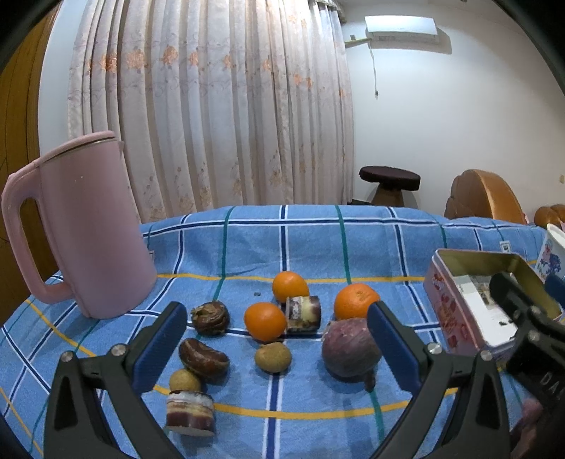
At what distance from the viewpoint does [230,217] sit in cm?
30.2

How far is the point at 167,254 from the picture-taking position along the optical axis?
0.30 m

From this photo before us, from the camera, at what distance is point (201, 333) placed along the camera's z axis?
186 millimetres

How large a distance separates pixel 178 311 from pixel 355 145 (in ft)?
8.50

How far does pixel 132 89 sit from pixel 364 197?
97.39 inches

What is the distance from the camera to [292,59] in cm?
113.0

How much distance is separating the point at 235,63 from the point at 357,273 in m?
1.23

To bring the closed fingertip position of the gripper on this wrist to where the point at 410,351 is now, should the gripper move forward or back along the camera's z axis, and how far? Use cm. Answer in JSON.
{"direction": "back", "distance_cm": 6.8}

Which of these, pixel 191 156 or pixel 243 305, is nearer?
pixel 243 305

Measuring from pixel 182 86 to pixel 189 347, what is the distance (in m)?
1.03

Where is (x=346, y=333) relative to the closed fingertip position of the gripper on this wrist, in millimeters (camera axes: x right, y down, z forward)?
(50, 30, 6)

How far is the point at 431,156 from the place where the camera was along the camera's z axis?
1746mm

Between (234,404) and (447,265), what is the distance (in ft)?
0.94

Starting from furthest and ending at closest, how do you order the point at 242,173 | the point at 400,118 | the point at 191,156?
the point at 400,118, the point at 242,173, the point at 191,156

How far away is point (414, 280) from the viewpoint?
234 millimetres

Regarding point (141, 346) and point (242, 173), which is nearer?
point (141, 346)

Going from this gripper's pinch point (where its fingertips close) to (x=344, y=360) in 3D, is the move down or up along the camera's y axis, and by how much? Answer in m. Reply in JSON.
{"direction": "down", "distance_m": 0.047}

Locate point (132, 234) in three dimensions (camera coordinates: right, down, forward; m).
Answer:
(-0.179, -0.009, 0.228)

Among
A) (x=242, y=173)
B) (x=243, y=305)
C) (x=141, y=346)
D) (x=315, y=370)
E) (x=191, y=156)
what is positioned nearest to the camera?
(x=141, y=346)

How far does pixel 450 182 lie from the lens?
67.75 inches

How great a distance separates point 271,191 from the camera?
1310mm

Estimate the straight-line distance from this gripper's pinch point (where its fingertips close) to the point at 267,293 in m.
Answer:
0.12

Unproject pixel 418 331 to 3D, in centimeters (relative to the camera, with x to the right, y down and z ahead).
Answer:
(14.4, 9.1, 16.9)

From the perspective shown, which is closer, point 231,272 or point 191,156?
point 231,272

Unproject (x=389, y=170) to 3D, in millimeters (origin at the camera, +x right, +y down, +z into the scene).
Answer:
(1116, -705, 1841)

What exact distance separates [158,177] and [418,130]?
2.40 m

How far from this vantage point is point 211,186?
104.5 cm
